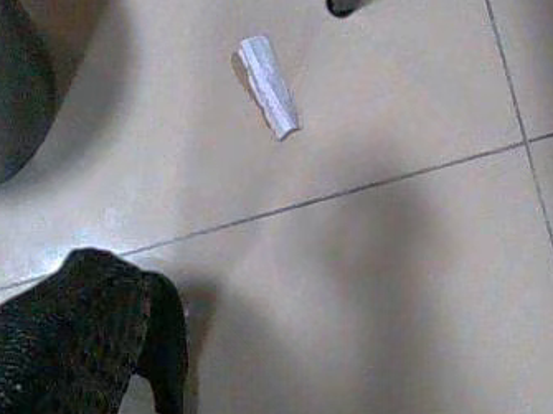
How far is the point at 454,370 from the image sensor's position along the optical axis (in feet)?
2.00

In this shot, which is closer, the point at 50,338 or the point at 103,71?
the point at 50,338

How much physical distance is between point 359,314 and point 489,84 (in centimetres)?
25.1

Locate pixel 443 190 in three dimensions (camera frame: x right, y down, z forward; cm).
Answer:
(15.7, -1.6, 61.8)

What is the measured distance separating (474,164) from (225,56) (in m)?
0.25

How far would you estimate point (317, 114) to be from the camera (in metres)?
0.62

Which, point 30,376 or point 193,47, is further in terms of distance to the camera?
point 193,47

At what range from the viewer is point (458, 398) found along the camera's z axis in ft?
1.99

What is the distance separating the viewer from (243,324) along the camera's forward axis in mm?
603

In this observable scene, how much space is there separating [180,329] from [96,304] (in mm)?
517

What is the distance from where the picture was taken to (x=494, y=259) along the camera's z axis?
2.021 feet

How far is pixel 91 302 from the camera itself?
84 mm

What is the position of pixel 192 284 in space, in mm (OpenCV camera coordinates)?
(-75, 69, 603)

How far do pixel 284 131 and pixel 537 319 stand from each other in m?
0.30

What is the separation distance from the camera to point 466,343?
61.0 centimetres

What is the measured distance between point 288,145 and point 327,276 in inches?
4.92

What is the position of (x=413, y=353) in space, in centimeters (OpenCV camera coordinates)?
(12.7, 13.6, 60.8)

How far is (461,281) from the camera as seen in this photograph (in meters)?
0.61

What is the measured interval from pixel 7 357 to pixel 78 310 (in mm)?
10

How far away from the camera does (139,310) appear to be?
10.0cm
